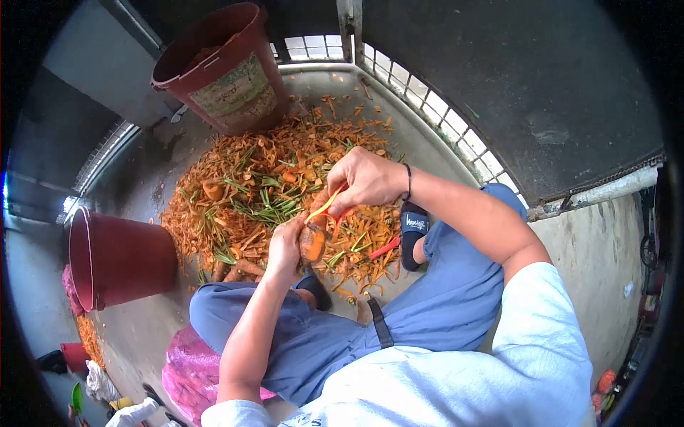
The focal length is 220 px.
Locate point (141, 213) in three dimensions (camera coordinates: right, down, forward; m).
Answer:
(-1.184, -0.019, 0.910)

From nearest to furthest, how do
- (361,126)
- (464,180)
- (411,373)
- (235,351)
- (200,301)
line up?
(411,373), (235,351), (200,301), (464,180), (361,126)

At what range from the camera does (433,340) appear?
1.081 feet

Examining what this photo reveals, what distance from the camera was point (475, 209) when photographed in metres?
0.267

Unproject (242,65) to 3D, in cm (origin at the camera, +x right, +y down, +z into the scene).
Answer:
(-29.4, -46.3, 50.2)

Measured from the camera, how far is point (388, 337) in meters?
0.354

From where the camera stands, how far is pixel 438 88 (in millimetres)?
608

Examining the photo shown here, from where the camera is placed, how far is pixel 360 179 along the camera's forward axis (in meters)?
0.289

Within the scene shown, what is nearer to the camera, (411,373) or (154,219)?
(411,373)

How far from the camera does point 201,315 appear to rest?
340mm

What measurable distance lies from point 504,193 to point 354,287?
614mm

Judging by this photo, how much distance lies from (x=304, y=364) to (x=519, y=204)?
51.8cm

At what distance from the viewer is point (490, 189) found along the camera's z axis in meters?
0.331

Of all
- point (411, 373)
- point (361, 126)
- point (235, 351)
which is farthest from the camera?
point (361, 126)

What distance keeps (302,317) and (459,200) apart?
1.281ft

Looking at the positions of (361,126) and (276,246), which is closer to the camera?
(276,246)

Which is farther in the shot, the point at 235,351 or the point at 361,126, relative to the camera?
the point at 361,126

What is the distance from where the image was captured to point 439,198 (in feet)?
0.925

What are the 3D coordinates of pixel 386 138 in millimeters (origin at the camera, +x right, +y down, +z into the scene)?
(199, -328, 862)

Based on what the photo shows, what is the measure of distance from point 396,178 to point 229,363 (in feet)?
1.306

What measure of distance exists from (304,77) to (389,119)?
487 mm

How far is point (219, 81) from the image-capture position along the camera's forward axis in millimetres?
485

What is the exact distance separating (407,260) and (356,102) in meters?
0.714
